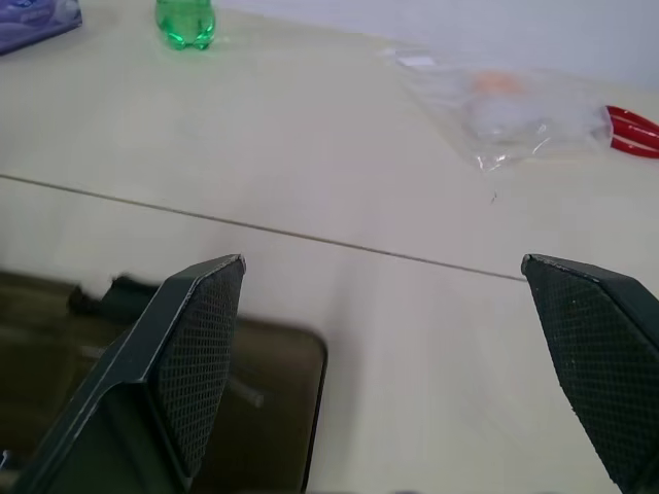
> I'd like to know how much farther the spot at pixel <61, 44> is than the spot at pixel <53, 307> from where the camera is.
0.215 m
> Need depth of the spot at pixel <243, 393> from the camera.
0.180 m
> Camera-wise, the spot at pixel <584, 162> or the spot at pixel <246, 386>, which is closer?
the spot at pixel <246, 386>
> Could you estimate how much farther the spot at pixel <27, 184> is from the camera than the spot at pixel <341, 381>?
0.060 m
> Any idea how far the spot at pixel <246, 386> is from the spot at pixel <53, 307>?
0.100 m
> How far does the spot at pixel <243, 393> sit from the spot at pixel <584, 162>?
0.375 m
